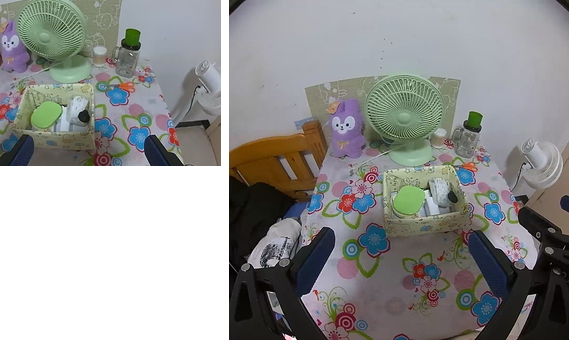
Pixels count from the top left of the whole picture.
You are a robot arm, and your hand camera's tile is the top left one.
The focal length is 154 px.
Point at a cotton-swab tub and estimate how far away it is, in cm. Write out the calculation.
Position in the image: (99, 56)
Endpoints: (99, 45), (99, 65)
Size in pixels = 65 - 45 = 20 px
True size ~ 8.2 cm
Depth = focal length * true size / size in pixels = 154 * 8.2 / 20 = 63.1 cm
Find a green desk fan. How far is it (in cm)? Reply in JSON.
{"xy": [52, 36], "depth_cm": 38.5}
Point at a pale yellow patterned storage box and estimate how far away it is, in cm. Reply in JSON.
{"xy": [62, 138], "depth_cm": 33.6}
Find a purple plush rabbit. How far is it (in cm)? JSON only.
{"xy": [13, 47], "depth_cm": 54.4}
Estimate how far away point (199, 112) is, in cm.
107.9
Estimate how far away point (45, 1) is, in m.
0.33
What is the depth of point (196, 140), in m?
1.13
